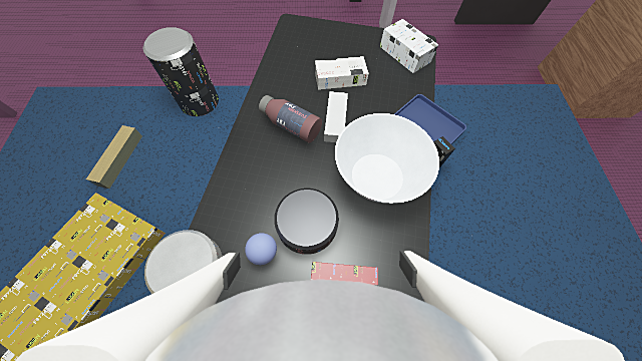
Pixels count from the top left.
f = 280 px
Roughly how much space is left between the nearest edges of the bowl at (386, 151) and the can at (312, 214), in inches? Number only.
1.2

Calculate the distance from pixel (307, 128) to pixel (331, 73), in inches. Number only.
5.2

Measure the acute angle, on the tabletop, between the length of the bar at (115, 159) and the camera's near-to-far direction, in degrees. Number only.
11

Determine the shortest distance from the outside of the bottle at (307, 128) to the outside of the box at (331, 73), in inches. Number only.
2.8

